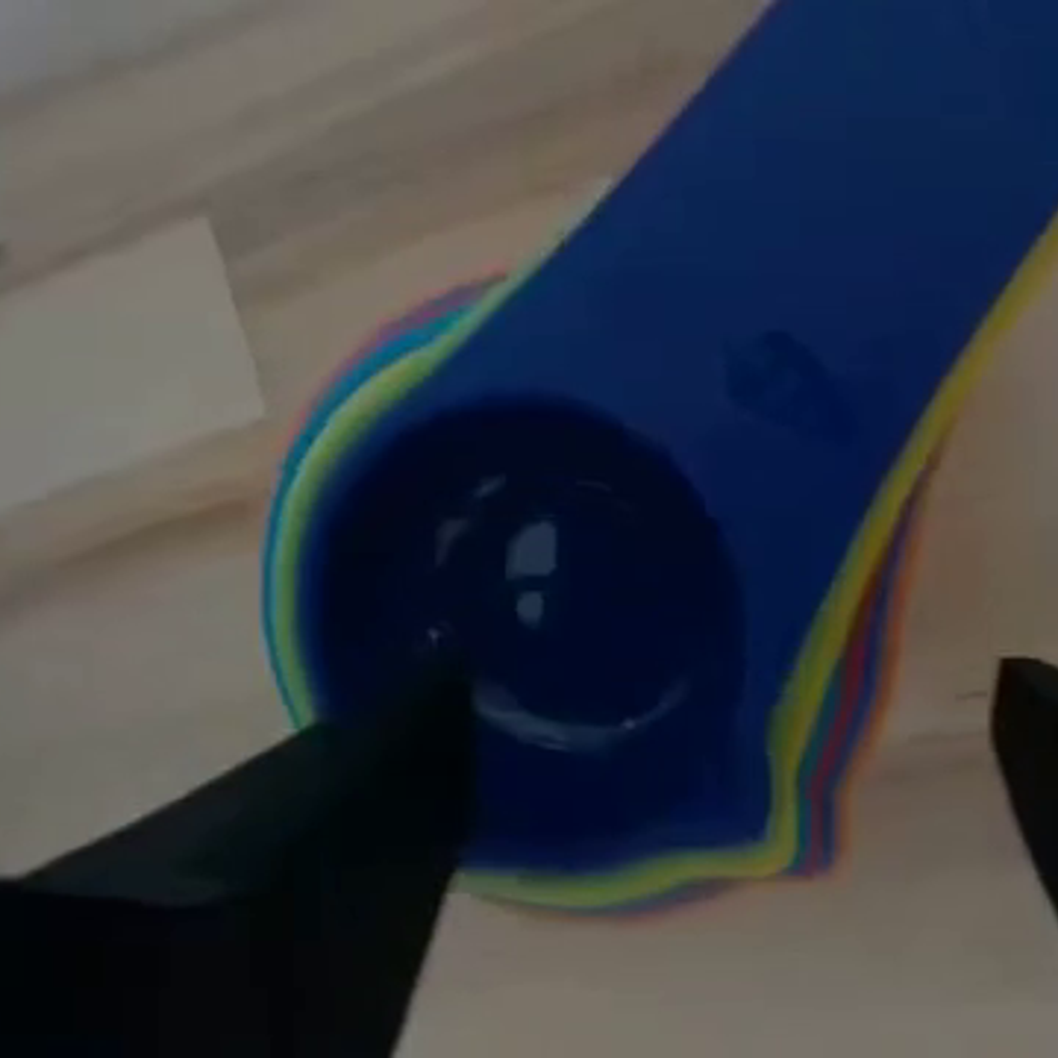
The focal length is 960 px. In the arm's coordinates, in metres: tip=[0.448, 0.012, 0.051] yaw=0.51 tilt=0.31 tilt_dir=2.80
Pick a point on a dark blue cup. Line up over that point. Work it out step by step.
Dark blue cup: at (527, 601)
Where the gripper would land: (794, 609)
Offset right in the image ≈ -0.031 m
Offset up in the image ≈ 0.010 m
Image right, in the arm's axes = (cos(yaw), sin(yaw)) = (cos(0.51), sin(0.51)) = (0.873, 0.488)
Image up, in the arm's axes = (-sin(yaw), cos(yaw)) = (-0.488, 0.873)
Move = offset right · image right + offset up · image up = -0.031 · (0.873, 0.488) + 0.010 · (-0.488, 0.873) = (-0.032, -0.006) m
Target = tip + move = (0.448, 0.012) + (-0.032, -0.006) = (0.416, 0.006) m
Length of the move = √((-0.032)² + (-0.006)²) = 0.033 m
Lined up already (within 0.02 m)? 0.033 ≥ 0.02, so no
